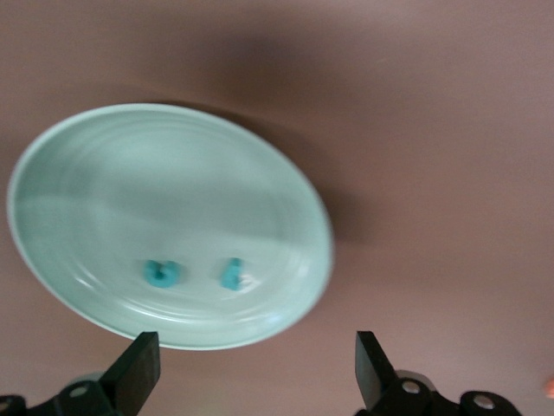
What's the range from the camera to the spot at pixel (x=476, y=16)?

161 mm.

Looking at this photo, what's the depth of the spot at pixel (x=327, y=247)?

208 mm.

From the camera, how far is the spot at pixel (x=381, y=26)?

163 mm.

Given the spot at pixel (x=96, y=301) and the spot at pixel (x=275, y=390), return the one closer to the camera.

The spot at pixel (x=96, y=301).

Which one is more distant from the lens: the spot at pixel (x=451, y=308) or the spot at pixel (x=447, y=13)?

The spot at pixel (x=451, y=308).

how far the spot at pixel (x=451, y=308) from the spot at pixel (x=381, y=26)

230 mm.

